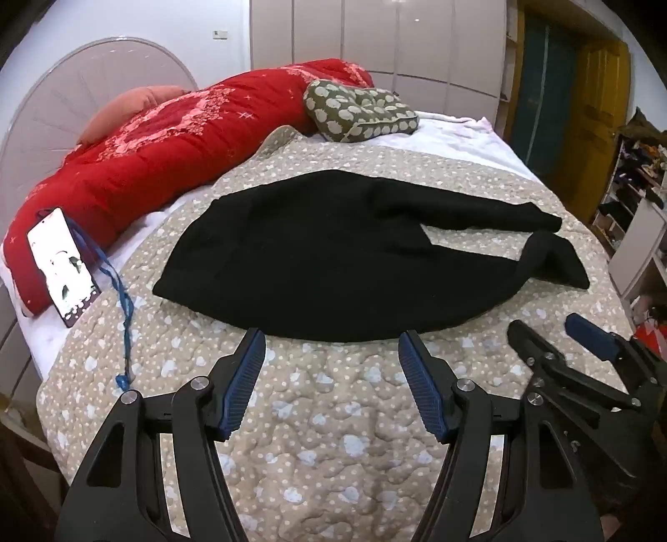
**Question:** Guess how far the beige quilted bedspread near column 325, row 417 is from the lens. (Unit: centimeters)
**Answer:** 16 cm

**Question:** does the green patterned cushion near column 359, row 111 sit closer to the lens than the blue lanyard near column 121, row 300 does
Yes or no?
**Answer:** no

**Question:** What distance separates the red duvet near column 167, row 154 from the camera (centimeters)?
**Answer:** 35 cm

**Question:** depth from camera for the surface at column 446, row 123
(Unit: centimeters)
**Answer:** 89 cm

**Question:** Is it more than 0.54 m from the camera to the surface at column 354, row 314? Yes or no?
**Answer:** no

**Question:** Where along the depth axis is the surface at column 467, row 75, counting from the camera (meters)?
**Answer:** 1.31 m

